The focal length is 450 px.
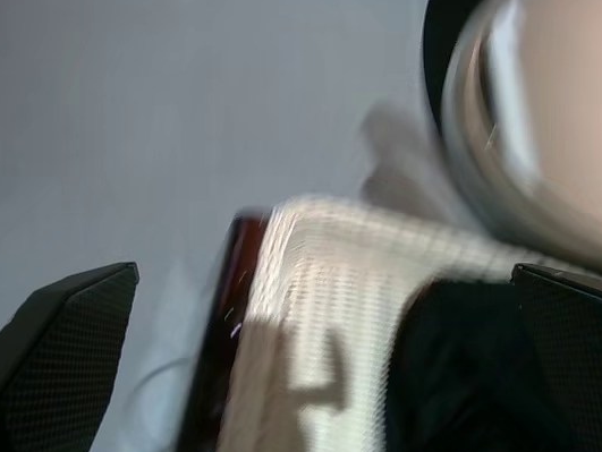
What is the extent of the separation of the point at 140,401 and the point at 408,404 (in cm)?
43.7

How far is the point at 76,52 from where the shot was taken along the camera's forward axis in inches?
32.34

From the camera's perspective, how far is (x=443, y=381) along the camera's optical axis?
31.8 cm

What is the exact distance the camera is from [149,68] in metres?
0.821

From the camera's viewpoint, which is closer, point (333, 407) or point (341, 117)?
point (333, 407)

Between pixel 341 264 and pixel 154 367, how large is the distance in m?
0.425

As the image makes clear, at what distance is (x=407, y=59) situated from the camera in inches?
34.79

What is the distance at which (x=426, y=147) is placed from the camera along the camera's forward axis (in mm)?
808

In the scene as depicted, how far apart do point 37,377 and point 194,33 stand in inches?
35.61

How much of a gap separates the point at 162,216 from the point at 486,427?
1.829 ft

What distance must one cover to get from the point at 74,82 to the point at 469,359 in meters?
0.804

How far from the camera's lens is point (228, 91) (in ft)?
2.676

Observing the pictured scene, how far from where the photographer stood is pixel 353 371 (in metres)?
0.336

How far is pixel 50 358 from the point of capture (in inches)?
2.88

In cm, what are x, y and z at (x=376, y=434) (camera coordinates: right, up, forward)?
(5.6, -15.3, 32.4)

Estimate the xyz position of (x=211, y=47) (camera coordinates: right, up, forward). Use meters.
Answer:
(-0.173, 0.346, 0.852)

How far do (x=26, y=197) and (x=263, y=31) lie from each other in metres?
0.537

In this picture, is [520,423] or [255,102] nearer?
[520,423]

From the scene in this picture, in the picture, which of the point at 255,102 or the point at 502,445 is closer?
the point at 502,445

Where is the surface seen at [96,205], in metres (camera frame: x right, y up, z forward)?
(-0.333, 0.033, 0.705)

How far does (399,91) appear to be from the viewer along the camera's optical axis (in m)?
0.852
